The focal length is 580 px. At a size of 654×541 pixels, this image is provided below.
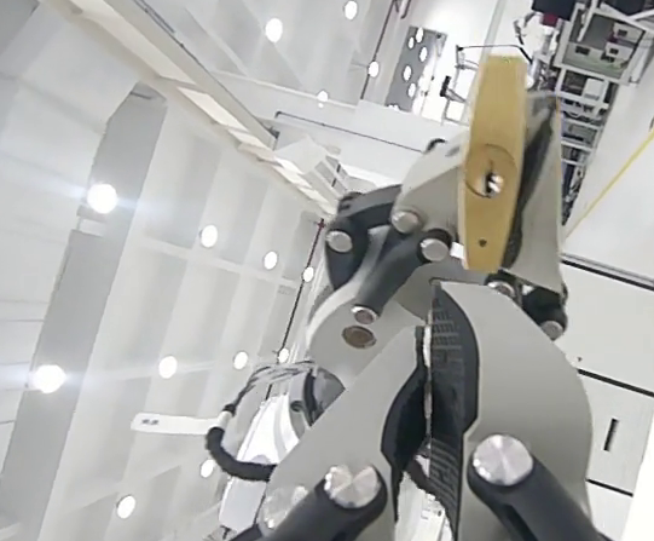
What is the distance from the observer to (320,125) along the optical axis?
18.099 feet

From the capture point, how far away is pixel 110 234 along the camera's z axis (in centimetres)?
442.2

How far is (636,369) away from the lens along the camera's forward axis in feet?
6.458

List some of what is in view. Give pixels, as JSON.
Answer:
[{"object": "keyhole", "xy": [490, 183]}]

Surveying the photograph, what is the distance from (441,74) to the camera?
636.9 cm

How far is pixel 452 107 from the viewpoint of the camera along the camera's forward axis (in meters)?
6.329

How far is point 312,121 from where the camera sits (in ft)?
18.102

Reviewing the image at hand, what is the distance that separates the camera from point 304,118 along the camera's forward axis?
551.7cm

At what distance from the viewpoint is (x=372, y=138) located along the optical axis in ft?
17.695
